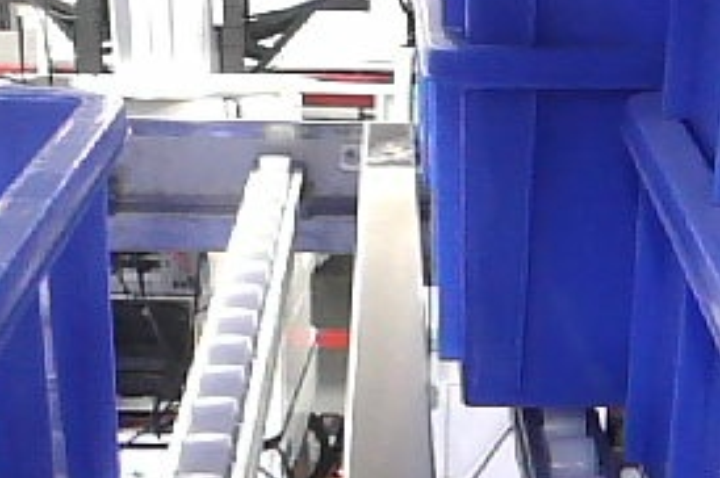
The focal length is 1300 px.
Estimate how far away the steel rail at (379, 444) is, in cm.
58.3
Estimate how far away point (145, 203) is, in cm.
104.8
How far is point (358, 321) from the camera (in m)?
0.700
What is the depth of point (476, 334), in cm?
61.6
